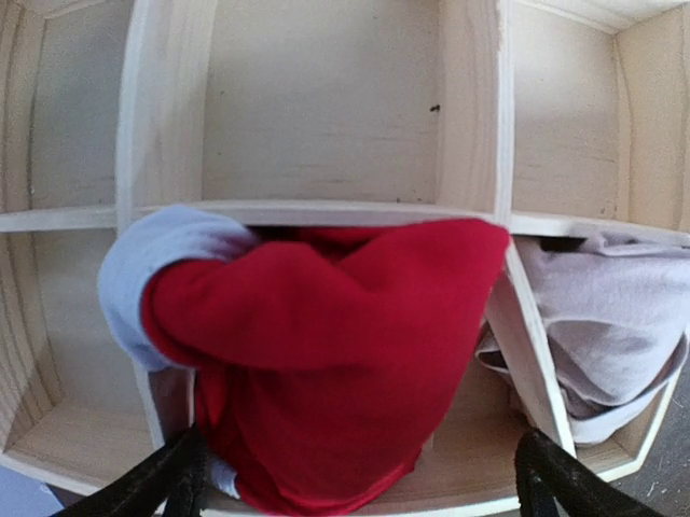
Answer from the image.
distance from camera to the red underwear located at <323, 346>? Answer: Close to 5.3 cm.
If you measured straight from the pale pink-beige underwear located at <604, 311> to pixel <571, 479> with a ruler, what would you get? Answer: approx 4.1 cm
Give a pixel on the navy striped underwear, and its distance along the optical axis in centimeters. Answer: I don't see the navy striped underwear anywhere in the frame.
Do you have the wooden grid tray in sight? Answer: Yes.
